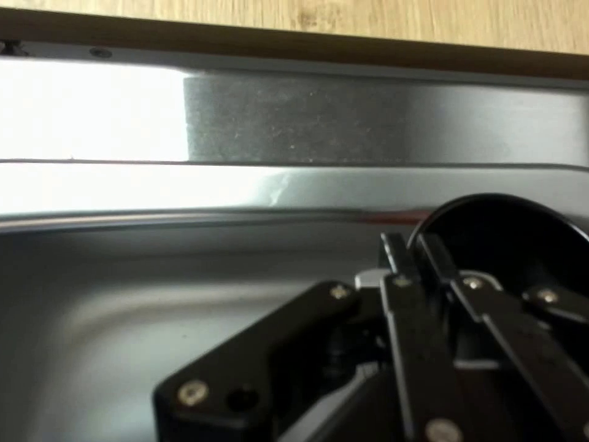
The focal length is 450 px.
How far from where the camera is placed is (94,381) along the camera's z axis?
0.689 ft

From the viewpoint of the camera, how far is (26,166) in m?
0.198

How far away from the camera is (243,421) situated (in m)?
0.088

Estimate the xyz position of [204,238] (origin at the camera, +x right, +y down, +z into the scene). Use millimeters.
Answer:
(-41, 8, 211)

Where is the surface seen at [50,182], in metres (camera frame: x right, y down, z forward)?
(-0.103, -0.016, 0.196)

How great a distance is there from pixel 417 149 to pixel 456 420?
0.174 m

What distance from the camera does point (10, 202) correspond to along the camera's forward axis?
195mm

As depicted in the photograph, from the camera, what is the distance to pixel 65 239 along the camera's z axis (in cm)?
20.2

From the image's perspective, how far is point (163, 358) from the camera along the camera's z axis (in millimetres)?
214

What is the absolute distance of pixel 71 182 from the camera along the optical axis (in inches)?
7.75

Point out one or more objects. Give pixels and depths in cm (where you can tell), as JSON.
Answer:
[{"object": "cup", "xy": [507, 242]}, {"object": "sink", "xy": [126, 263], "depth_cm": 21.5}]

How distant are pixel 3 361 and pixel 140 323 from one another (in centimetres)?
5.8

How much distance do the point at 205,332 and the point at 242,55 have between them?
14.2cm

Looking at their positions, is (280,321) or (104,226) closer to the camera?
(280,321)

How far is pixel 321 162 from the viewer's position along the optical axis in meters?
0.219

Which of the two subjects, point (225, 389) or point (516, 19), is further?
point (516, 19)

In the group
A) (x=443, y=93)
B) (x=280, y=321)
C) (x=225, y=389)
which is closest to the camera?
(x=225, y=389)

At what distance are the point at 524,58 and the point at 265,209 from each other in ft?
0.551
